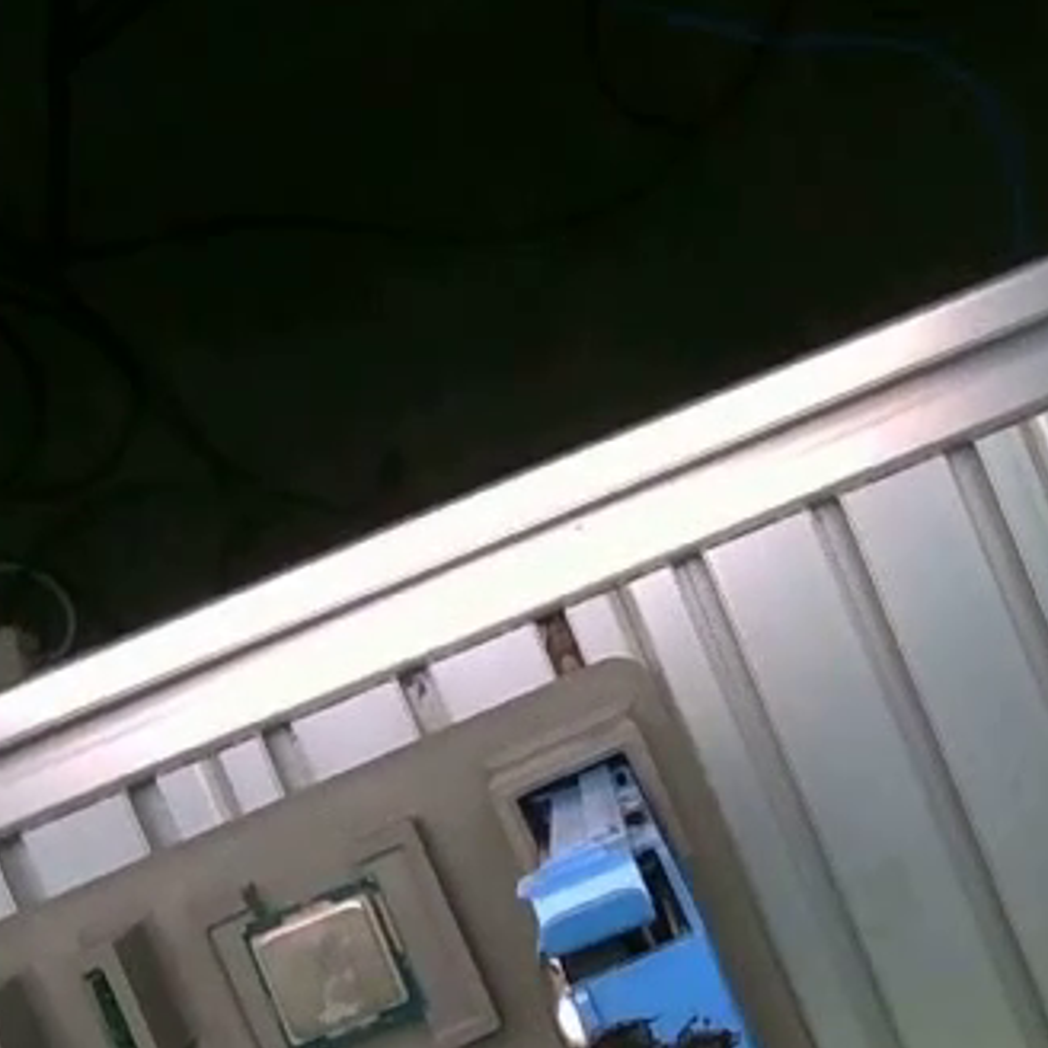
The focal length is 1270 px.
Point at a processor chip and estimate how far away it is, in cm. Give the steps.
Pixel: (327, 960)
Edges: (305, 905), (356, 1033)
Size in pixels = √((356 − 305)² + (1033 − 905)²) = 138 px
Actual size ≈ 3.5 cm
Distance from the camera = focal length × actual size ÷ size in pixels = 1270 × 3.5 ÷ 138 = 32.2 cm
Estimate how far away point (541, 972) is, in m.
0.330
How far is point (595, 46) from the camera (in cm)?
116.4
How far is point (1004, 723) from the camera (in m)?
0.339
